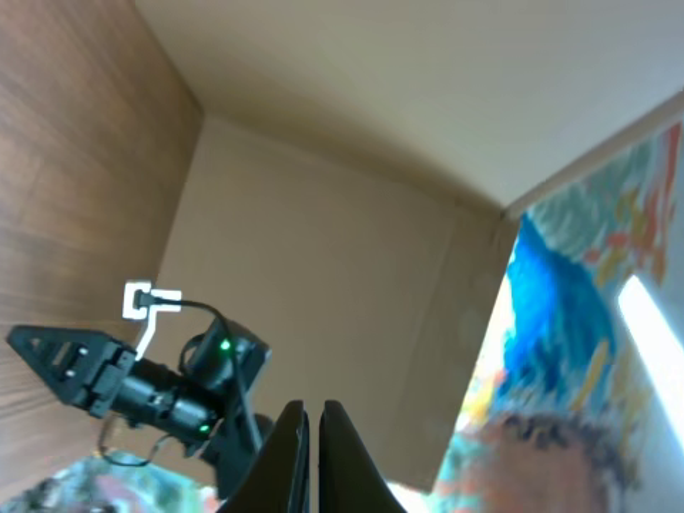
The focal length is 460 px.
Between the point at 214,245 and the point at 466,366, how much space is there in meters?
0.632

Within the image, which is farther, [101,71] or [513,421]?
[513,421]

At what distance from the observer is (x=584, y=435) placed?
89.79 inches

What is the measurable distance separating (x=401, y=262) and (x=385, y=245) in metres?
0.052

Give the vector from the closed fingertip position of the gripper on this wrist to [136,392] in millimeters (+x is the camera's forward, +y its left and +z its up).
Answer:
(320, 184, -92)

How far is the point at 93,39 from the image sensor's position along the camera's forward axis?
62.3 cm

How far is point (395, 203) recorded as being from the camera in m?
1.063

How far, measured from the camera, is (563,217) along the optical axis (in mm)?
2348

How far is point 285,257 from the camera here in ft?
3.450

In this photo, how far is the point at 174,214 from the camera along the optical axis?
3.413ft

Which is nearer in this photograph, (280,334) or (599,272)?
(280,334)

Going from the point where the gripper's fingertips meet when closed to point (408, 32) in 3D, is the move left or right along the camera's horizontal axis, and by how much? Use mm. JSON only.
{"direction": "right", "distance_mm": 88}

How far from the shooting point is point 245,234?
1.052 metres

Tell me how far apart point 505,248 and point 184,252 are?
72.9cm

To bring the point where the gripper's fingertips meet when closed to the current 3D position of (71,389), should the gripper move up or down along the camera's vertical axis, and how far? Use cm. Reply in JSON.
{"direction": "down", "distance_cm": 8.0}

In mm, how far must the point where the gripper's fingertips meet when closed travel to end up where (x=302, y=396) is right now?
988

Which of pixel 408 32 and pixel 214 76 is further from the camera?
pixel 214 76

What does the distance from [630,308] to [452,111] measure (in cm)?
207.4

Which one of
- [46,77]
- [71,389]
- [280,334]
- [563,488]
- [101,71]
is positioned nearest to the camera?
[71,389]

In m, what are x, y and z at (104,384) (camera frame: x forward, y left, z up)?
(0.391, 0.207, -0.111)

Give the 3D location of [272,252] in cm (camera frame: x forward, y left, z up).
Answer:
(105.1, 15.9, 0.8)

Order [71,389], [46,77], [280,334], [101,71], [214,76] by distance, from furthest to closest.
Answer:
[280,334]
[214,76]
[101,71]
[46,77]
[71,389]

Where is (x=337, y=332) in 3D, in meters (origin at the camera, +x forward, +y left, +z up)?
(1.047, 0.012, -0.172)

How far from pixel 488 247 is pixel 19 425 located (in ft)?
3.099

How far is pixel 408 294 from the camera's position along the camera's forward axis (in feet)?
3.460

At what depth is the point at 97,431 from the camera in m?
0.917

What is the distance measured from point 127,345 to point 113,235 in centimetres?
45.9
